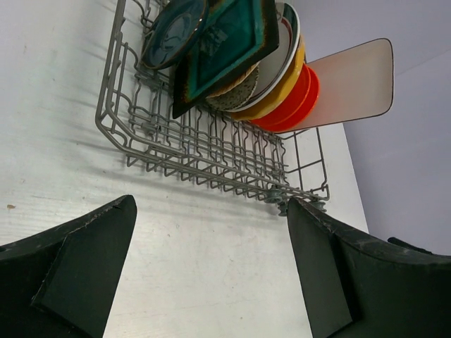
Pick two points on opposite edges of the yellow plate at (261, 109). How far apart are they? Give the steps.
Real size ≈ 13.4 cm
Opposite edges: (247, 119), (305, 53)
Size in the image = √((305 - 247)² + (119 - 53)²) = 88 px
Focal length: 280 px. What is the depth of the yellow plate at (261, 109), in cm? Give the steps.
Depth = focal length · real size / size in the image = 280 · 13.4 / 88 = 42.6 cm
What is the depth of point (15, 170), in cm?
29.7
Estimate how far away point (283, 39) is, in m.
0.440
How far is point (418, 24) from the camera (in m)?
0.702
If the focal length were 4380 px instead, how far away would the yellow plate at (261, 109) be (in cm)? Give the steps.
Depth = focal length · real size / size in the image = 4380 · 13.4 / 88 = 667.0 cm
